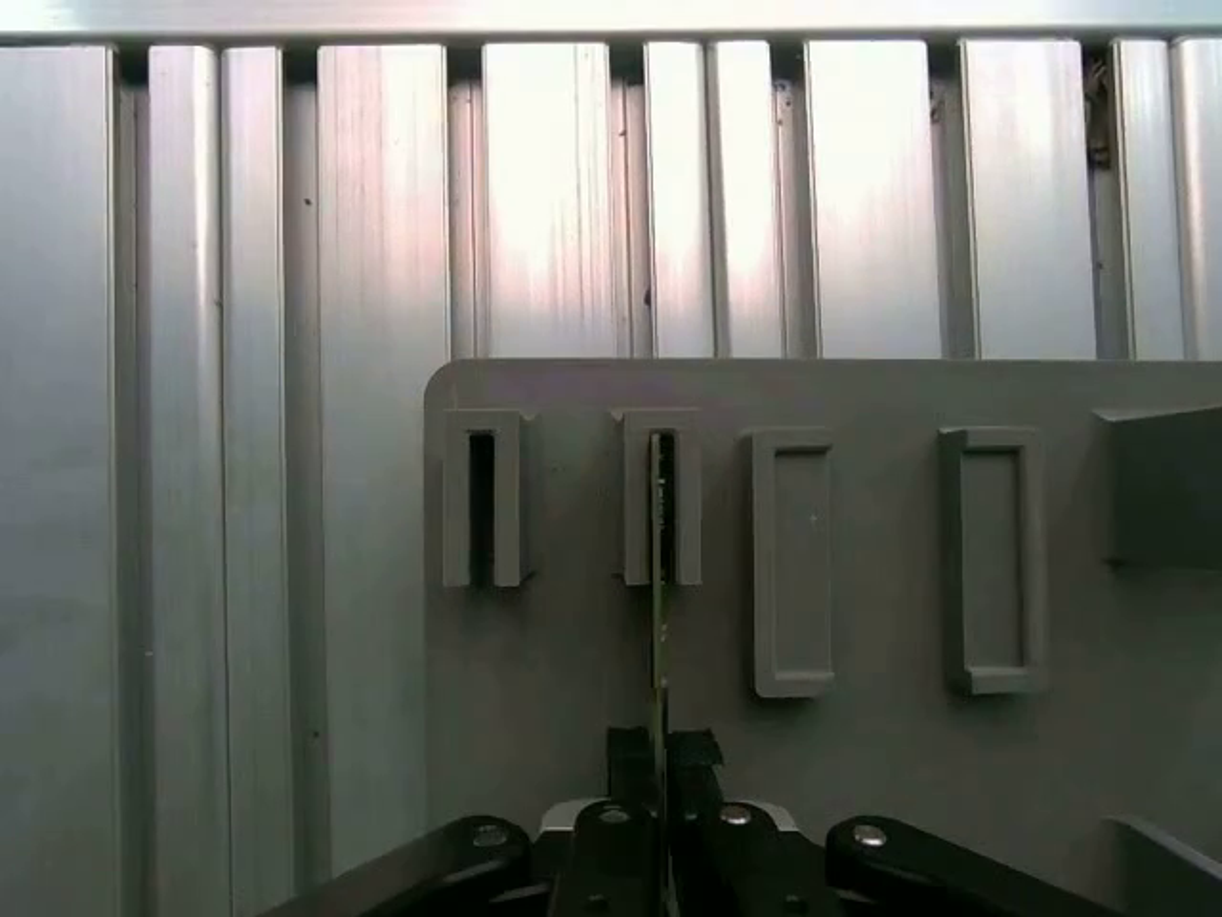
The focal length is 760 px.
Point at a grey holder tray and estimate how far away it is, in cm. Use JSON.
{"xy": [948, 602], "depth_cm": 17.2}
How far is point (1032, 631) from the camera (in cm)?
16.4
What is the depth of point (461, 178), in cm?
18.5
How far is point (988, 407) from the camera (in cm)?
17.7
